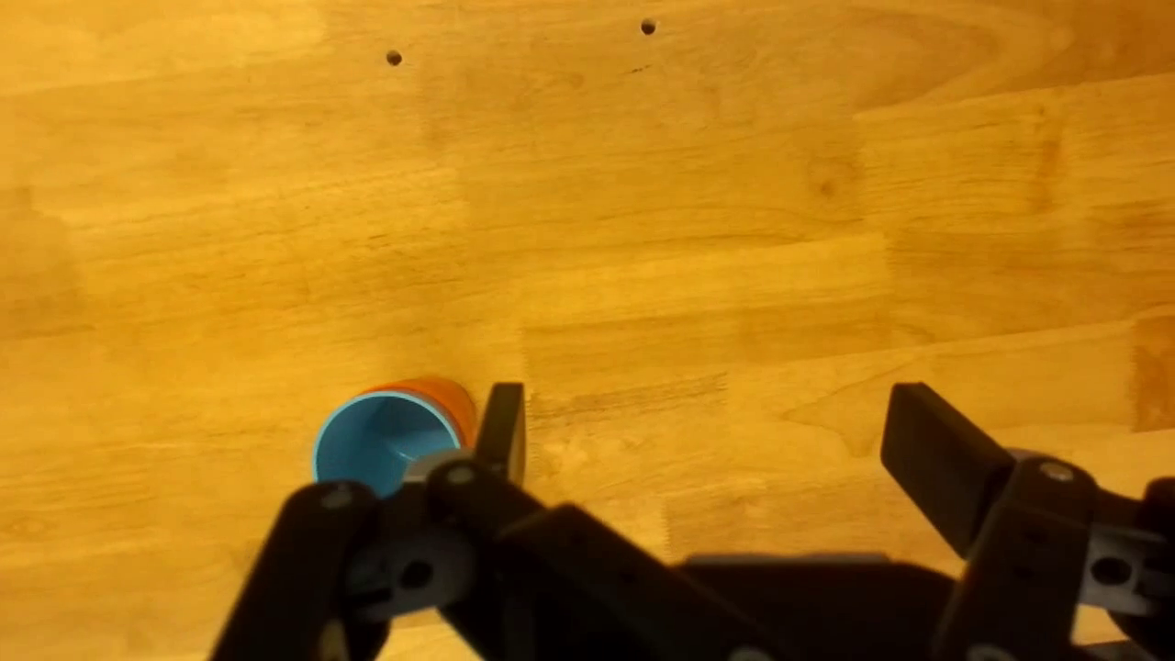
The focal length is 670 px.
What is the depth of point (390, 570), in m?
0.109
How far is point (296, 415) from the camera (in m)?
0.453
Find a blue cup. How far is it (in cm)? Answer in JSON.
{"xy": [381, 439], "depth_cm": 43.4}
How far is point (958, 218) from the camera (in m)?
0.430
